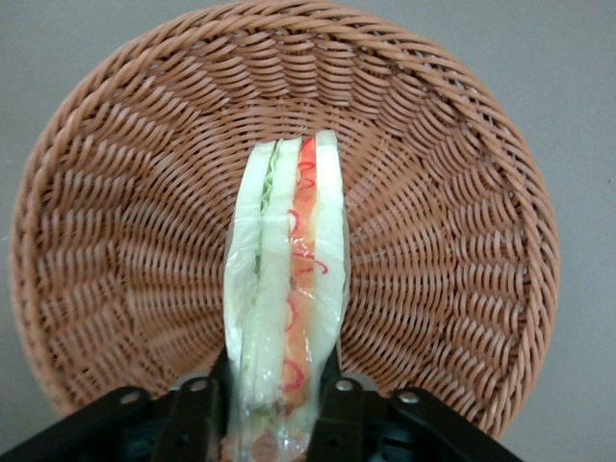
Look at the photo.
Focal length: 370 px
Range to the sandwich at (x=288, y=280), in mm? 155 millimeters.
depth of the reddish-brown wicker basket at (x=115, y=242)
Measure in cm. 24.1 centimeters.
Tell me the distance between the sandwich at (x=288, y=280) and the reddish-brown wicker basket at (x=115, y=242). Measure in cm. 14.6 centimeters.
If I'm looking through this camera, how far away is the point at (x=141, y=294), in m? 0.245 meters.
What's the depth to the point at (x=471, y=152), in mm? 193 millimeters.
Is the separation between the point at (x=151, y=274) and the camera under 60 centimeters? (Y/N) Y.
